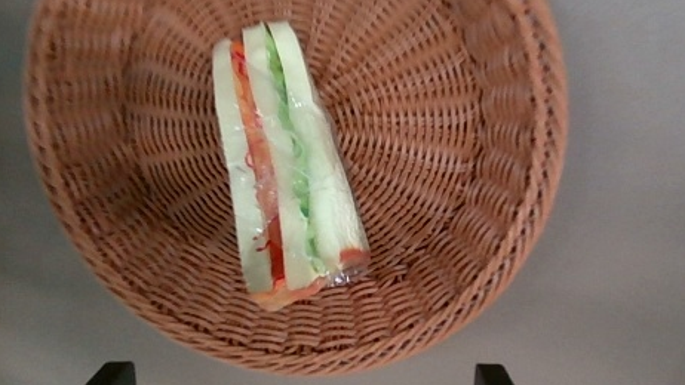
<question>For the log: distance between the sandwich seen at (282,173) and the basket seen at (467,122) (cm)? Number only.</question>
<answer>12.2</answer>
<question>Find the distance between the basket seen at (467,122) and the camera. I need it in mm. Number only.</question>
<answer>331</answer>
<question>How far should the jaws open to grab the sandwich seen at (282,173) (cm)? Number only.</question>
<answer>5.3</answer>
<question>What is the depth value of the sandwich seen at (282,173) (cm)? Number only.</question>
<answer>26.6</answer>
